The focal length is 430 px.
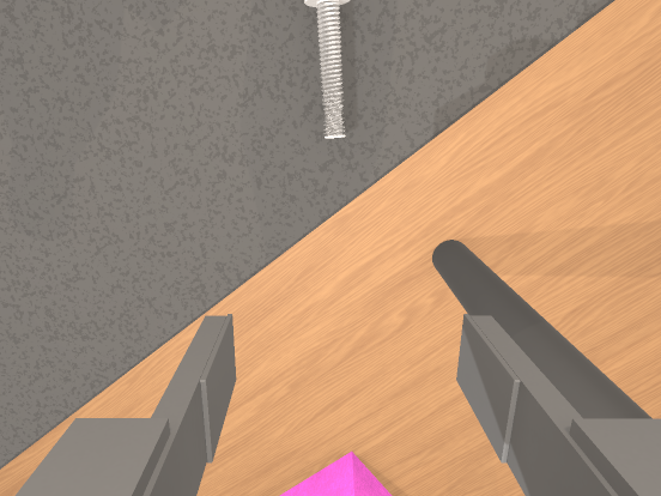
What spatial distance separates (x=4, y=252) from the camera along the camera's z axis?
26.4cm

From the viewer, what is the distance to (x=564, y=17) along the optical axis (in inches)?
8.97

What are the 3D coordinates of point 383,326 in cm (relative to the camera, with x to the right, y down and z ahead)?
(13.8, 20.5, 113.0)

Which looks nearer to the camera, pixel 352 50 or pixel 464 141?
pixel 352 50

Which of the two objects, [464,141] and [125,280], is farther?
[464,141]

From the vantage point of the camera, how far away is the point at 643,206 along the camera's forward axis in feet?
3.412

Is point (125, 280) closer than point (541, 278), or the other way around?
point (125, 280)

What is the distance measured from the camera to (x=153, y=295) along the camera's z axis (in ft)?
0.893

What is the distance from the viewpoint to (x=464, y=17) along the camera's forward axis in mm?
228

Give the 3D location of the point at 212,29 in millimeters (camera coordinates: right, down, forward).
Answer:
(-64, -118, 229)

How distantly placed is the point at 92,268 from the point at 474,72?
25.6 cm

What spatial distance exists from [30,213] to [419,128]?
24.0 cm

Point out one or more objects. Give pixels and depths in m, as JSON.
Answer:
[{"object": "bolt", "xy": [327, 0], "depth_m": 0.210}]

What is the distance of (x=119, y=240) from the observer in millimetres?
262

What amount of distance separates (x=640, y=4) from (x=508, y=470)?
47.24 inches

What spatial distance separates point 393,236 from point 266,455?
29.30 inches

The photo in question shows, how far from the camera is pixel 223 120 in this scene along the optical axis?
9.52 inches

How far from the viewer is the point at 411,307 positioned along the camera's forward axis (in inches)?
43.86
